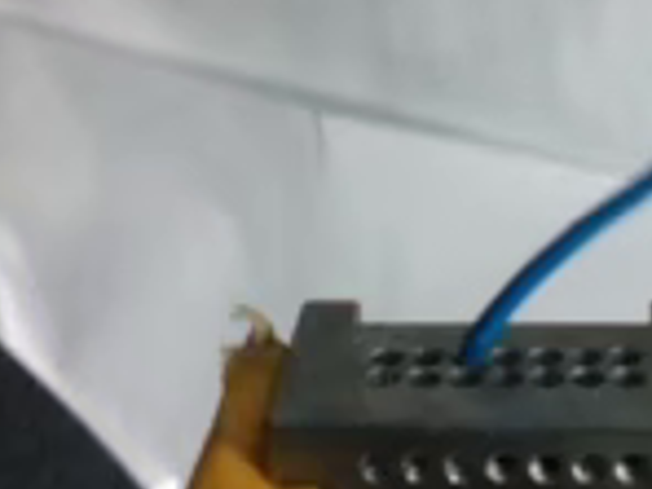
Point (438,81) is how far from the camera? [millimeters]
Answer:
around 482 millimeters
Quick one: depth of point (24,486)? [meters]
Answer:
around 0.653 meters
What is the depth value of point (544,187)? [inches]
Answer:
around 18.8 inches
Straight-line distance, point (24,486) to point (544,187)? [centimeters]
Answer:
around 31.3 centimeters
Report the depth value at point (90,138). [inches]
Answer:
around 22.8 inches
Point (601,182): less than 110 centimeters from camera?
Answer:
yes
